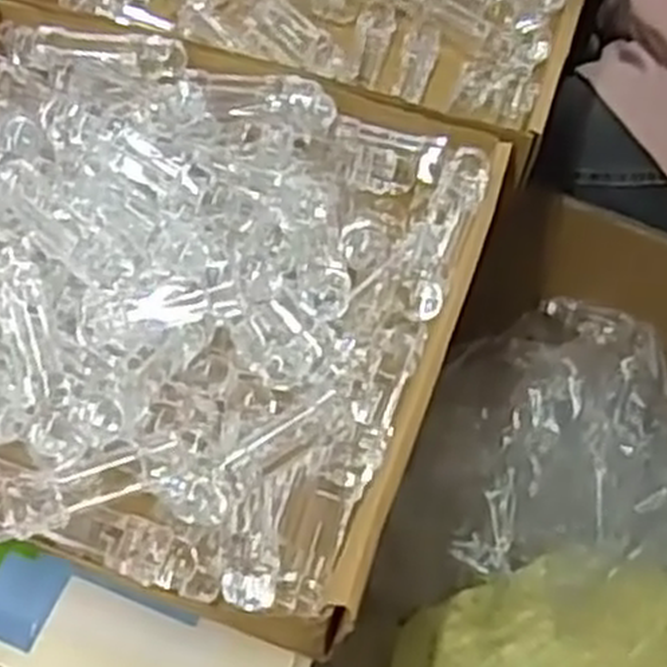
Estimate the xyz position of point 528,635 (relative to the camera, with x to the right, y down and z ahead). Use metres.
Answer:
(0.117, 0.182, 0.633)

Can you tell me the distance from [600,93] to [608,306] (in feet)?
0.546

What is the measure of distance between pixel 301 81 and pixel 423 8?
0.148m

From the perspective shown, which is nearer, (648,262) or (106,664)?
(106,664)

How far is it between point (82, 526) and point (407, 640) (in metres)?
0.294

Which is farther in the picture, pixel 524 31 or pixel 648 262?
pixel 648 262

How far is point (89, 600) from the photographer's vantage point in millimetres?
421

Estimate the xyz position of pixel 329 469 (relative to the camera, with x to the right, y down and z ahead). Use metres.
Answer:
(-0.002, 0.056, 0.424)

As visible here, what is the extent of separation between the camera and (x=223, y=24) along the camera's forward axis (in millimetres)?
606

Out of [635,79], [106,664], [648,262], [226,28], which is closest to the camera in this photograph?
[106,664]

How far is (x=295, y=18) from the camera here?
0.617 metres

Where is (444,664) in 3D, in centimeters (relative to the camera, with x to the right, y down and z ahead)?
(6.6, 19.8, 62.2)

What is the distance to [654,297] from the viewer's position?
2.425 ft

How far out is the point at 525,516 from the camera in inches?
29.02

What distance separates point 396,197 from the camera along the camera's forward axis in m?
0.527

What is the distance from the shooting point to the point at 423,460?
2.358ft

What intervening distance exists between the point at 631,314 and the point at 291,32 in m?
0.328

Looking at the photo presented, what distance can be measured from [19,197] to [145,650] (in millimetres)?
203

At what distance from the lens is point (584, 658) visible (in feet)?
2.016

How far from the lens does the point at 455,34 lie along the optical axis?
0.625m

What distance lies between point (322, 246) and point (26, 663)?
8.69 inches

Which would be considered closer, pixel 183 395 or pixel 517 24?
pixel 183 395

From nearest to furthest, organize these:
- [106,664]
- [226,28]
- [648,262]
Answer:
[106,664] < [226,28] < [648,262]
